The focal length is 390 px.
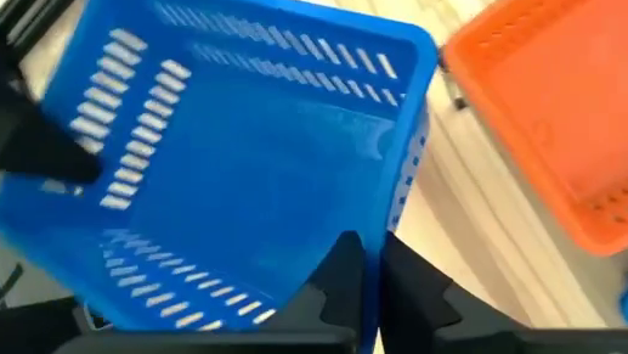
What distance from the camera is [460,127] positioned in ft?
1.252

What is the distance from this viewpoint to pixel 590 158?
0.202 metres

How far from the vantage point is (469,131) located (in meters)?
0.379

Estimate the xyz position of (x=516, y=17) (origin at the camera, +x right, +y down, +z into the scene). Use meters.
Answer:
(0.097, -0.076, 0.184)

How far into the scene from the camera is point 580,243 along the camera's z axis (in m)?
0.157

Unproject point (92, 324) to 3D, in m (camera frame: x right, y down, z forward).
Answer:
(-0.290, 0.193, 0.530)

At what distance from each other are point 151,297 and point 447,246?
31.3cm

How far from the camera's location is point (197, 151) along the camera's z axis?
188 millimetres

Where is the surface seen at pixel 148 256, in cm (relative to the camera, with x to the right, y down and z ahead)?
(-7.1, 3.4, 17.5)

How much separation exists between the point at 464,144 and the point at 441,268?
4.96 inches

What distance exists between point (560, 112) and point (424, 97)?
5.92 inches

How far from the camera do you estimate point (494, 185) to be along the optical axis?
370mm

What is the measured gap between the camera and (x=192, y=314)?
0.466 ft

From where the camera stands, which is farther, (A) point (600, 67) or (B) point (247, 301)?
(A) point (600, 67)

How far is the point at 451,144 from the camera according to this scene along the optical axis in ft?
1.266

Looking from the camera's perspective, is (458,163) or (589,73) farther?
(458,163)

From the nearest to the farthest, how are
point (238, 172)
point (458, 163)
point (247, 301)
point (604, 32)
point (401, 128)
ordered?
point (401, 128), point (247, 301), point (238, 172), point (604, 32), point (458, 163)

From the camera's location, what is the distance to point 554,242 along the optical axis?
1.151ft

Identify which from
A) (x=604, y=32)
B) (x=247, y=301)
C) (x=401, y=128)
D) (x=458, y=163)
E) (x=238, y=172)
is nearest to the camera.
(x=401, y=128)

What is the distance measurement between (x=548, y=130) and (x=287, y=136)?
5.68 inches

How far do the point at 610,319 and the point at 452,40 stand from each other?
315mm

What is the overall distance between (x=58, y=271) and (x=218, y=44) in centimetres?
10.5

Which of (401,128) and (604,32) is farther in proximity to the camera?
(604,32)
